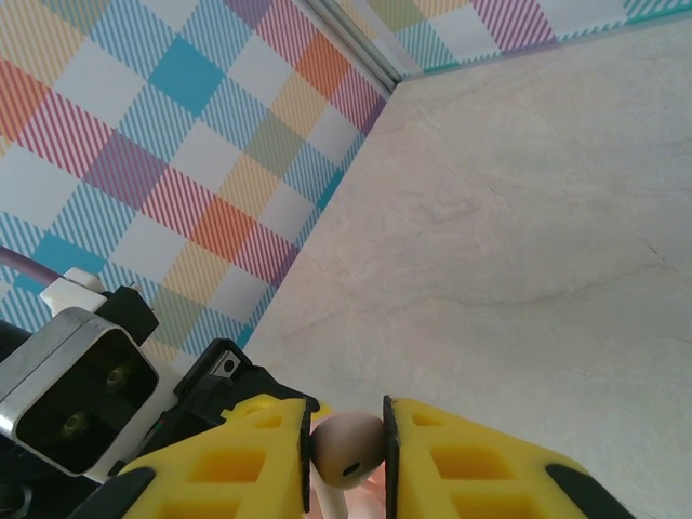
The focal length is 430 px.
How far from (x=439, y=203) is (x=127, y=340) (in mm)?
466

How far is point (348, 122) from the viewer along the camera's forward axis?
2.720 ft

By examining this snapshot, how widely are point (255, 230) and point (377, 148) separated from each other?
0.261 meters

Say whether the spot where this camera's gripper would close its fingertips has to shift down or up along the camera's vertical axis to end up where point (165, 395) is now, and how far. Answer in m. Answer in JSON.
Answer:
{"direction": "down", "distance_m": 0.025}

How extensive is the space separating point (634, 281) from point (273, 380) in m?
0.312

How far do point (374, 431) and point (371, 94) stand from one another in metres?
0.843

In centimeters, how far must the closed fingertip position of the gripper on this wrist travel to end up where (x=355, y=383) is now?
42.9

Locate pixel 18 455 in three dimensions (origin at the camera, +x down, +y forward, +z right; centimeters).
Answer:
(9.2, 19.9, -15.2)

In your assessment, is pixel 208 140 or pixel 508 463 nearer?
pixel 508 463

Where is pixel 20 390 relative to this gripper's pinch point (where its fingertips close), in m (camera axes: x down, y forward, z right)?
(0.003, 0.030, -0.095)

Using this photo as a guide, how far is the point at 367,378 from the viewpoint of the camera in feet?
1.631

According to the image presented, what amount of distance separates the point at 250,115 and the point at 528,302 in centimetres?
54.5

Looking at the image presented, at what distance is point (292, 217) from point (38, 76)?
42.7cm

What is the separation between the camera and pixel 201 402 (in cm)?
17.5

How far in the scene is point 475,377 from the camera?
40.1 cm

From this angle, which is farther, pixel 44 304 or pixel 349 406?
pixel 44 304

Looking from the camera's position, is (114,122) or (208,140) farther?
(208,140)

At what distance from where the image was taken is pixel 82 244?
62.5 centimetres

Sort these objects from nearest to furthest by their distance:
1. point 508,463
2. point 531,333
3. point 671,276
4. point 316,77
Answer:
point 508,463 < point 671,276 < point 531,333 < point 316,77

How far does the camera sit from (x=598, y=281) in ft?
1.185

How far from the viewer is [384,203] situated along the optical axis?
0.641 meters

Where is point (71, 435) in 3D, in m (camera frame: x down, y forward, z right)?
(0.056, 0.135, -0.086)

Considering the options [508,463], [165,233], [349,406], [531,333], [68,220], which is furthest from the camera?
[165,233]

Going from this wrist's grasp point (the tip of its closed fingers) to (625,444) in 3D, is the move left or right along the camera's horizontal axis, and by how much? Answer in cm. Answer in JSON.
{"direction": "right", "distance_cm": 19.8}

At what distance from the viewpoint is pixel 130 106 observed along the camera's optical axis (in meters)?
0.624

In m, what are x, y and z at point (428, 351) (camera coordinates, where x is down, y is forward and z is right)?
(0.097, 0.453, 0.094)

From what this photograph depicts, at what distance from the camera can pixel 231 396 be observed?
17.6 centimetres
